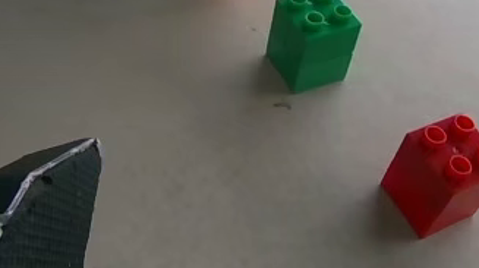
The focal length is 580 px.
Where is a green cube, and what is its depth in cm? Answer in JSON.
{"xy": [314, 28], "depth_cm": 25.9}
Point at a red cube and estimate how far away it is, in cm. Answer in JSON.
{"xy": [438, 182], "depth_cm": 21.7}
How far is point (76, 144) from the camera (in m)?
0.097
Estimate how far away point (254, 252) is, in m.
0.222
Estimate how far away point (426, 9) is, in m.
0.338
